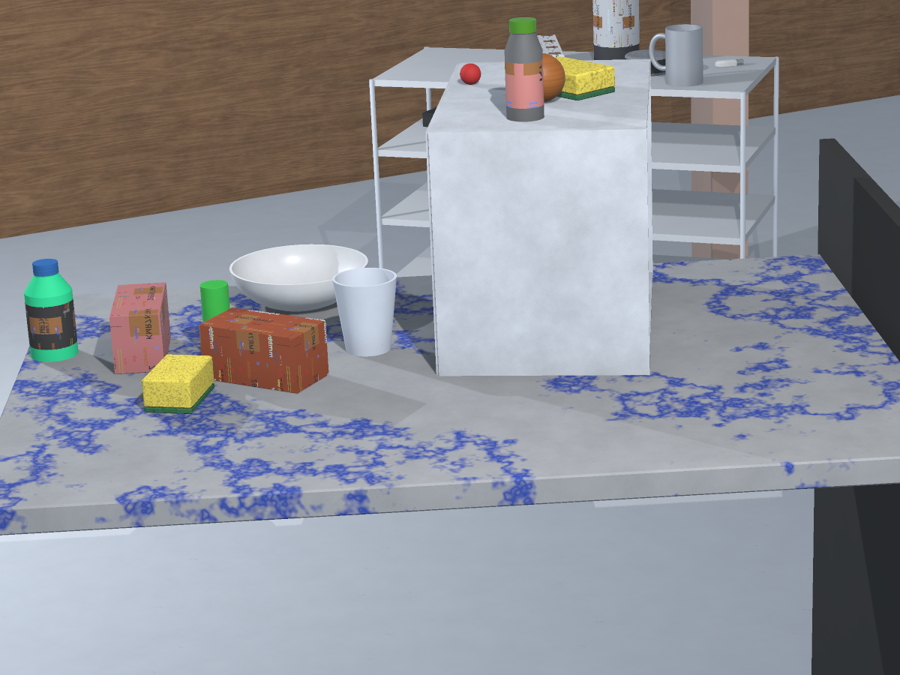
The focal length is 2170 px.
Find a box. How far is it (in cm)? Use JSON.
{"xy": [139, 327], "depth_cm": 251.5}
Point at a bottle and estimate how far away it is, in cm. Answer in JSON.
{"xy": [523, 72], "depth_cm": 240.4}
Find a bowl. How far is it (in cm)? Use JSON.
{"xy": [294, 270], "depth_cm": 282.4}
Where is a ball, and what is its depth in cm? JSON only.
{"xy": [470, 73], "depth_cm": 260.2}
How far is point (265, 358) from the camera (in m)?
2.450
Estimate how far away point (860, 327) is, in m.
2.583
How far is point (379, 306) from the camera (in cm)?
253.2
